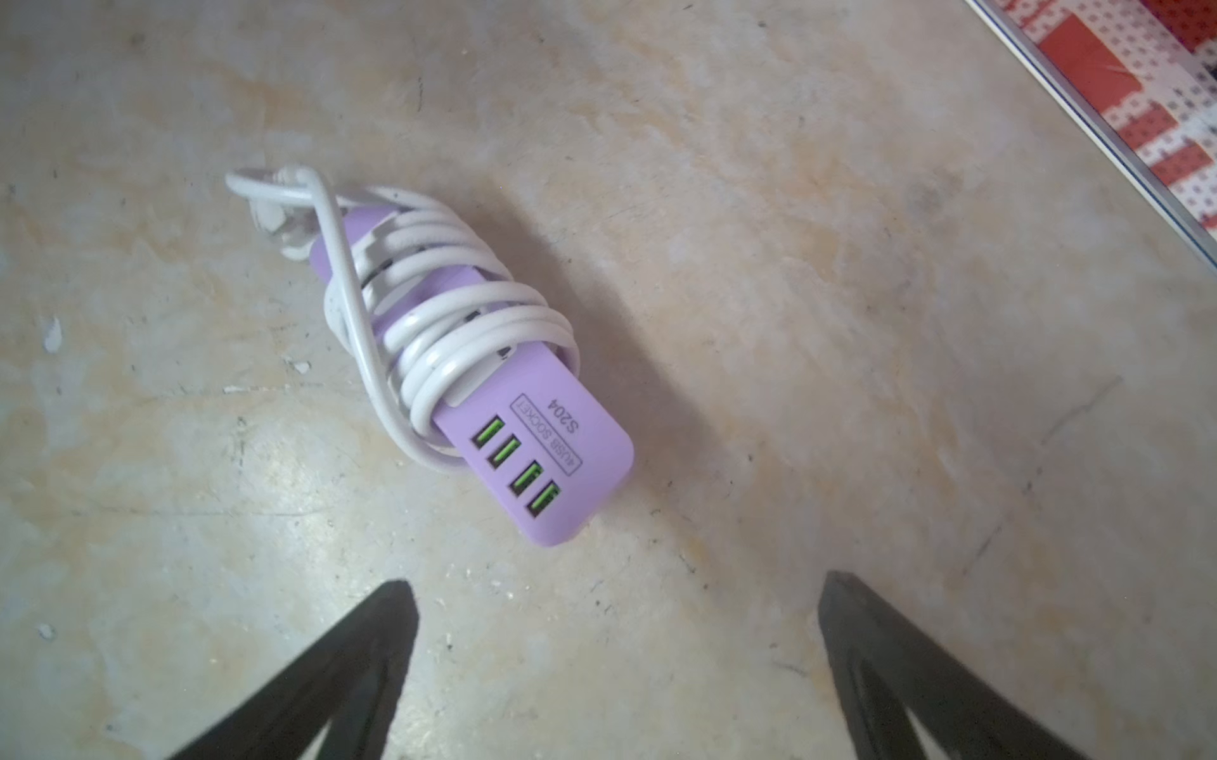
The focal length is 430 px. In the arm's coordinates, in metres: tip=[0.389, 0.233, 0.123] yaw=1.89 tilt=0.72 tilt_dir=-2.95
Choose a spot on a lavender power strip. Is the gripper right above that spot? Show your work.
Lavender power strip: at (539, 439)
Where the gripper would land: (589, 549)
Offset right in the picture ≈ -0.022 m
Offset up in the picture ≈ 0.042 m
Picture right, in the arm's axes = (cos(yaw), sin(yaw)) = (cos(1.89), sin(1.89)) = (-0.314, 0.949)
Picture up, in the arm's axes = (-sin(yaw), cos(yaw)) = (-0.949, -0.314)
Move = offset right × picture right + offset up × picture up = -0.022 × (-0.314, 0.949) + 0.042 × (-0.949, -0.314) = (-0.033, -0.034) m
Target = tip + move = (0.389, 0.233) + (-0.033, -0.034) = (0.356, 0.199) m
Distance to move = √((-0.033)² + (-0.034)²) = 0.047 m
Lined up (within 0.02 m)? 0.047 ≥ 0.02, so no
